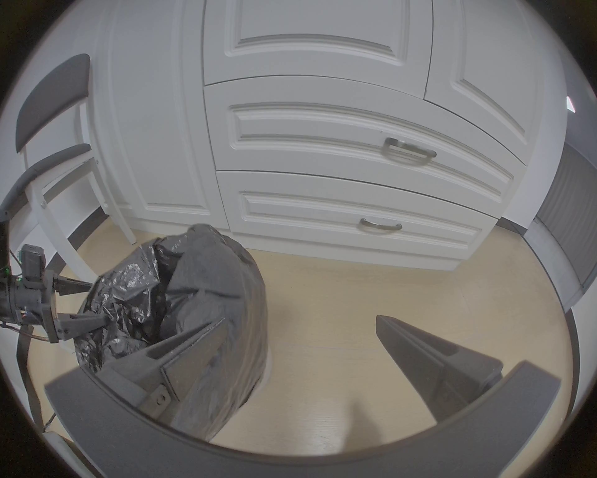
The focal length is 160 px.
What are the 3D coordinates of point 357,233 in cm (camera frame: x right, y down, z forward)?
(14.9, -1.6, 39.3)

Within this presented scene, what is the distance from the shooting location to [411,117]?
203mm

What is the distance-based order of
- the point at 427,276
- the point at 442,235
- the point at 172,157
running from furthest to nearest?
the point at 427,276
the point at 442,235
the point at 172,157

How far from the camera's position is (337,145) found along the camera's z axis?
26.5 cm

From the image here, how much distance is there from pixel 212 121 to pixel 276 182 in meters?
0.185

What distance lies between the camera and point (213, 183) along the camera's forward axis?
0.350m

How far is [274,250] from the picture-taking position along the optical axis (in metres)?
0.498

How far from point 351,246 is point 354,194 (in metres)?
0.153

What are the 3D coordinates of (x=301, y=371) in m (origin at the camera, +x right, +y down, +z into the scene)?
(0.006, 0.270, 0.275)

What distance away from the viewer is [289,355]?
0.298 metres

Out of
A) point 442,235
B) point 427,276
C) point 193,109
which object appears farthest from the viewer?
point 427,276

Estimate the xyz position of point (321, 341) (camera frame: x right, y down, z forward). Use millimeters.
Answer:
(53, 227, 322)

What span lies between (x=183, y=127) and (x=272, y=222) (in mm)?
308

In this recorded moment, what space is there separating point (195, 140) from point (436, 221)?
0.599m

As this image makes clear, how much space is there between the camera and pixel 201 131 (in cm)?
26.6

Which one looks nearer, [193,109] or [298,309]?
[193,109]

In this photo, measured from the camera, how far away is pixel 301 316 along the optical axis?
0.365m

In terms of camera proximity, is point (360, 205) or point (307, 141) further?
point (360, 205)

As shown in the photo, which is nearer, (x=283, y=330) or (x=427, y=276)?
(x=283, y=330)

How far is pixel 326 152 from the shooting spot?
27.7 cm

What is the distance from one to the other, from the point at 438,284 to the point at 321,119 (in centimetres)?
58.5

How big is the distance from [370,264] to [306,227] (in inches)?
9.69

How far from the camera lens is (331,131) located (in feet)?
0.818
